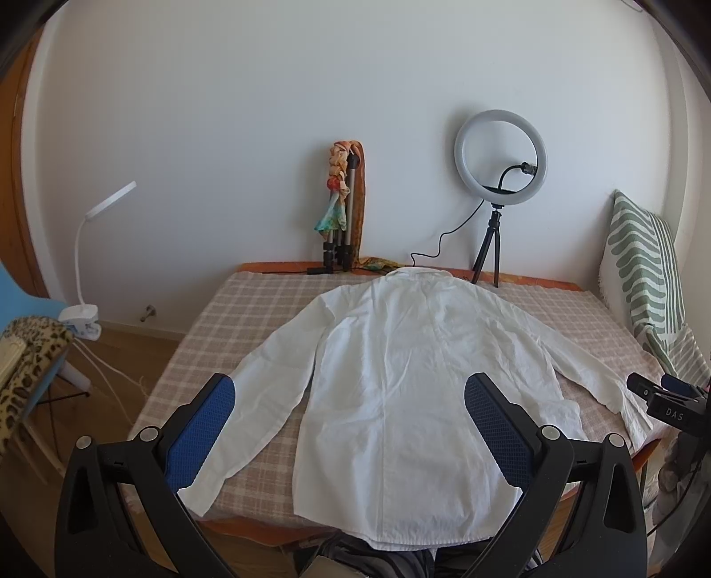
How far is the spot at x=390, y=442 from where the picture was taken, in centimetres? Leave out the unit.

30.1

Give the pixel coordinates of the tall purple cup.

No tall purple cup in this image

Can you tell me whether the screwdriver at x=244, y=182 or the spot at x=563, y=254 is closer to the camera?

No screwdriver visible

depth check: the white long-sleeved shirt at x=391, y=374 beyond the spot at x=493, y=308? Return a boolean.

False

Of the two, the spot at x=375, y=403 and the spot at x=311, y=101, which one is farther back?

spot at x=311, y=101

